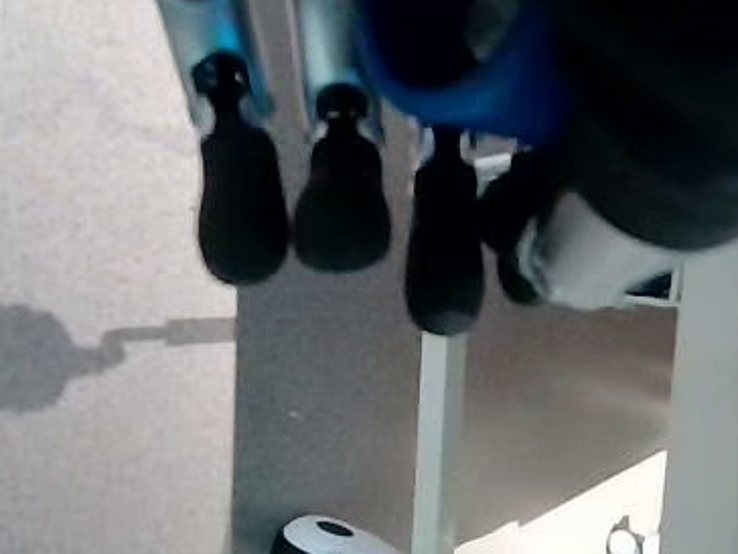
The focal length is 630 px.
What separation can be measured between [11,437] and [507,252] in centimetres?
48.9

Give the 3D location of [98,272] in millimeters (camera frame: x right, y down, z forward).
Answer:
(-213, -2, 527)

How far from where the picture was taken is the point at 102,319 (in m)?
0.529

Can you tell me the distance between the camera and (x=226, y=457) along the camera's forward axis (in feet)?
1.943

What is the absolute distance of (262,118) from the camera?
13.4 cm

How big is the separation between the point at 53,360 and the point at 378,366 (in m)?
0.315

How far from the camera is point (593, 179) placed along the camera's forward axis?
0.081m

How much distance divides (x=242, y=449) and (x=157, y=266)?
0.187m

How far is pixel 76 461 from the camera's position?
1.693 feet

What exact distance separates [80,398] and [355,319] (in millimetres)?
272

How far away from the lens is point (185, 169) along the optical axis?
0.572 m

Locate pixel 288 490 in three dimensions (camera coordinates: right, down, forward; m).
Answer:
(-0.082, 0.216, 0.634)

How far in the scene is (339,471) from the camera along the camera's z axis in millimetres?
669

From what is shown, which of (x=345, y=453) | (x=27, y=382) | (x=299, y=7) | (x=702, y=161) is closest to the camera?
(x=702, y=161)

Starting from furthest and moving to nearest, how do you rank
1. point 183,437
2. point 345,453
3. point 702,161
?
1. point 345,453
2. point 183,437
3. point 702,161

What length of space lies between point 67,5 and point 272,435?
0.392 metres

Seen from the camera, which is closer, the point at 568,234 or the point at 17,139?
the point at 568,234

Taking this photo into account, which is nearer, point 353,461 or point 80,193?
point 80,193

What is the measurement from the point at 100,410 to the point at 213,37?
47.0 cm

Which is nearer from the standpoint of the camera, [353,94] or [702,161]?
[702,161]

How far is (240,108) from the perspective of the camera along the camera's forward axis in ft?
0.420

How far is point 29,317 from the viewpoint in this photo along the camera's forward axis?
1.636ft

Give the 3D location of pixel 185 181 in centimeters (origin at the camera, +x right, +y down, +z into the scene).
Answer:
(-15.6, -8.0, 57.2)
